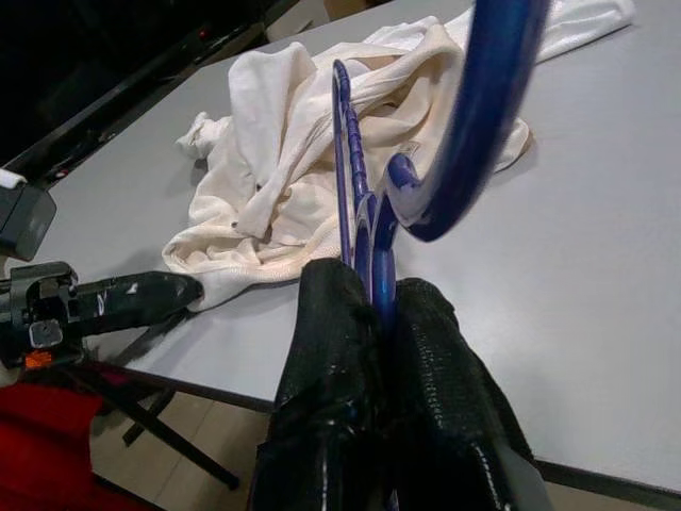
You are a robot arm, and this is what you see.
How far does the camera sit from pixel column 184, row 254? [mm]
Approximately 298 mm.

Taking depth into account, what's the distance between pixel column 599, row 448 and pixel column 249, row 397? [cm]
14.8 cm or so.

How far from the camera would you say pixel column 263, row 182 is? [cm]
Depth: 29.9 cm.

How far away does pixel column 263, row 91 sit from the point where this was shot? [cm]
It's 29.6 cm away.

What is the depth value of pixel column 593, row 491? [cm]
Estimated at 14.2 cm.

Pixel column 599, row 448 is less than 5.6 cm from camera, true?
no

